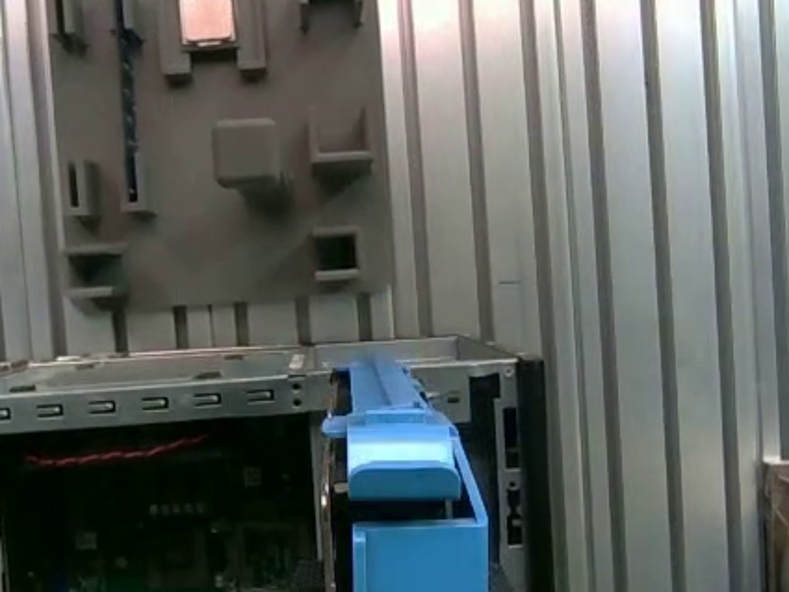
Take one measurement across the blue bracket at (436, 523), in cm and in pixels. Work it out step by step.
True size ≈ 2.1 cm
Endpoints: (351, 534), (486, 517)
Apparent size = √((486 − 351)² + (534 − 517)²) = 136 px
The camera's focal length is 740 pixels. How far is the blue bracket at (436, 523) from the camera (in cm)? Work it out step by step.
Distance = focal length × true size / apparent size = 740 × 2.1 / 136 = 11.4 cm
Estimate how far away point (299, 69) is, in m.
0.468
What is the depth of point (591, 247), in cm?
48.6
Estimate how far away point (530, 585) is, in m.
0.319
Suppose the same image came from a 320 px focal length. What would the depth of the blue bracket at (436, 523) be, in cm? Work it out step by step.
Distance = focal length × true size / apparent size = 320 × 2.1 / 136 = 4.9 cm
